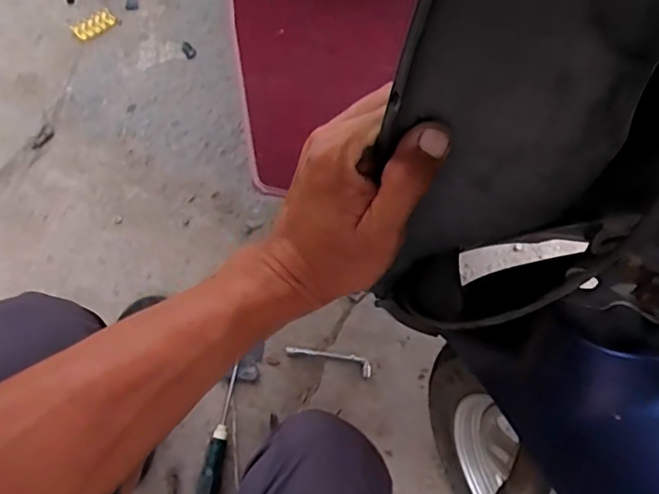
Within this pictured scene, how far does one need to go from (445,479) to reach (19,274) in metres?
0.747

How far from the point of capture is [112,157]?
0.958 m

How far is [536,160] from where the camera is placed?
26.9 centimetres

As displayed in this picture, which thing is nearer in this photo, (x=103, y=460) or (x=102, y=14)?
(x=103, y=460)

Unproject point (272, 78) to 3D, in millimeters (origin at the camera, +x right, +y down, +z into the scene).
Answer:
(-75, -220, 686)

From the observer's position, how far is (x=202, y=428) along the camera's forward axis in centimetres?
79.3

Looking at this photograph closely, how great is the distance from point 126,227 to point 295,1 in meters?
0.485

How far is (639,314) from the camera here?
34.5cm

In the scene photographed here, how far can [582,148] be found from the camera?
263mm

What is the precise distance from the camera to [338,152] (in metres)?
0.262

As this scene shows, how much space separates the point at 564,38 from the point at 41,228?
915mm

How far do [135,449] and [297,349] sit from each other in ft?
1.880

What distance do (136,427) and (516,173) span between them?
0.783 feet

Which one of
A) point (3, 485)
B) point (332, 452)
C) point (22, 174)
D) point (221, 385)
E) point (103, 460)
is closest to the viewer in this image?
point (3, 485)

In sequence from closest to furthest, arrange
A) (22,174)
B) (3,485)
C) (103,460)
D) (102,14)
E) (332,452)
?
1. (3,485)
2. (103,460)
3. (332,452)
4. (22,174)
5. (102,14)

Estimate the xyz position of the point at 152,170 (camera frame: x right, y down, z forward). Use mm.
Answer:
(-326, -142, 969)

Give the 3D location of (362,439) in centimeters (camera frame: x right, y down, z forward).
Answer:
(3.7, 21.7, 61.8)

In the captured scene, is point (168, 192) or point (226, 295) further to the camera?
point (168, 192)

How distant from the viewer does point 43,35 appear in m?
1.011

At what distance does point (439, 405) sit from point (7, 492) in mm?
557

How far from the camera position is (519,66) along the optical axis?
0.736 ft

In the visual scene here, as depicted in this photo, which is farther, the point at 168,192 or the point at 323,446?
the point at 168,192

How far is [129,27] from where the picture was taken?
106.1 cm
